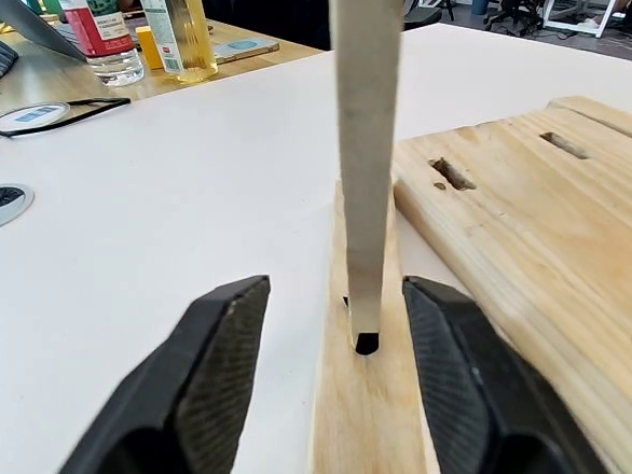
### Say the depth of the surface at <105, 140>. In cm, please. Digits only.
31.9

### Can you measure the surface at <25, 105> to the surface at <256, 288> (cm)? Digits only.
52.6

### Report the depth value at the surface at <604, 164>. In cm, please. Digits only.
19.4

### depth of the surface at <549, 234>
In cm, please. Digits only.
15.3

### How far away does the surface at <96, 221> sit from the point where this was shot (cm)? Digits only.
22.7

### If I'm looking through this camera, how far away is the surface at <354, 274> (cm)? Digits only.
8.9

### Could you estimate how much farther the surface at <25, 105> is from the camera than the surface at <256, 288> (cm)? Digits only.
34.9

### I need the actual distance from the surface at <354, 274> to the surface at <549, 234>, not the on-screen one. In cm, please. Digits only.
12.1

